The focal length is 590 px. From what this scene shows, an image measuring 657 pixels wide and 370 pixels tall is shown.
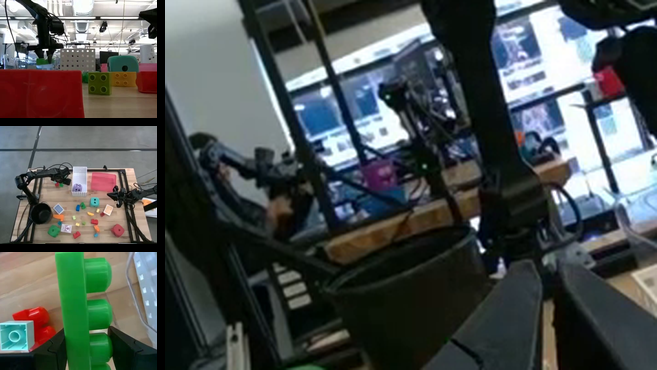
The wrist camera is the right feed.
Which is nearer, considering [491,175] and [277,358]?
[491,175]

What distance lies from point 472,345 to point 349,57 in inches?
172.26

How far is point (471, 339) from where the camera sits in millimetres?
74

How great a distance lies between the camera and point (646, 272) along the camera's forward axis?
390mm

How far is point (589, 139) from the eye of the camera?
3.978 meters

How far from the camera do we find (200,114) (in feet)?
12.139

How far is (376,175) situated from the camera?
99.55 inches

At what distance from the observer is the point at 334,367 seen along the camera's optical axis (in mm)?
792

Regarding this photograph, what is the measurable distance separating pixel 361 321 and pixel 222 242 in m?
0.248

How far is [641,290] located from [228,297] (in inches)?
21.92

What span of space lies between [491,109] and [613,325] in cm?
63.2

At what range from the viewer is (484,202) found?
727 millimetres

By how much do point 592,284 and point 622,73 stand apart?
1.397 feet

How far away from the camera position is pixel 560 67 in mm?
3975

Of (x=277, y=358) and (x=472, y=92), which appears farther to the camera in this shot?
(x=277, y=358)

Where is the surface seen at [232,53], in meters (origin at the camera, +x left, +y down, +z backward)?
(1.016, -0.757, -3.667)

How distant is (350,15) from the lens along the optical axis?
432.6cm

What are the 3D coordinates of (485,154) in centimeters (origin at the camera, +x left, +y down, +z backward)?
(-9.0, -3.6, -70.3)

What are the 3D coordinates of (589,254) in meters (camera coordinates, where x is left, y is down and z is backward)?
(-0.249, 0.095, -0.800)

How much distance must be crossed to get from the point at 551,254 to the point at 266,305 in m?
0.399
